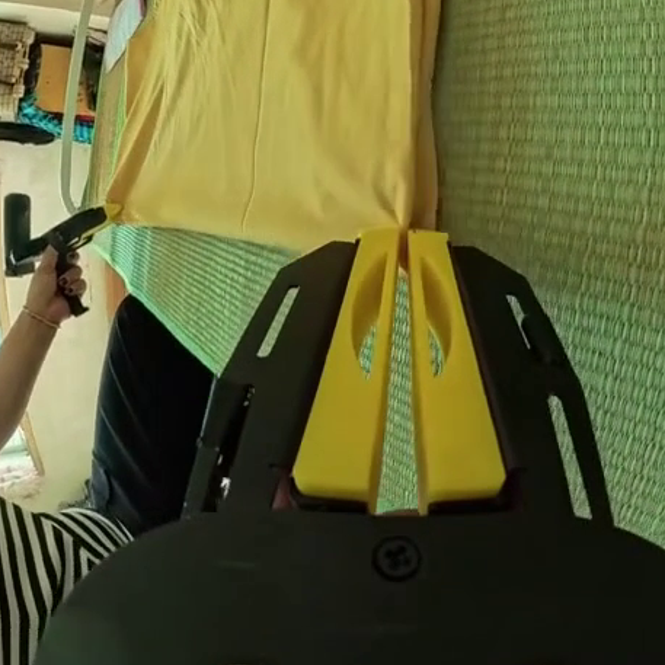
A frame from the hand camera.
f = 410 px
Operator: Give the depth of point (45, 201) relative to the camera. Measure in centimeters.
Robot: Its depth is about 334 centimeters.
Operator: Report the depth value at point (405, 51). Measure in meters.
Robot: About 0.25 meters from the camera.
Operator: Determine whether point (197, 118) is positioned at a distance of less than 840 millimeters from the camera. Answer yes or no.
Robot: yes
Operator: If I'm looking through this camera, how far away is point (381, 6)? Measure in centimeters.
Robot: Roughly 26 centimeters.
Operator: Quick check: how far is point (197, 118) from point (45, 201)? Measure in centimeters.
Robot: The distance is about 392 centimeters.
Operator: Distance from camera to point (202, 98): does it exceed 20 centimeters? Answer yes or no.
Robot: yes
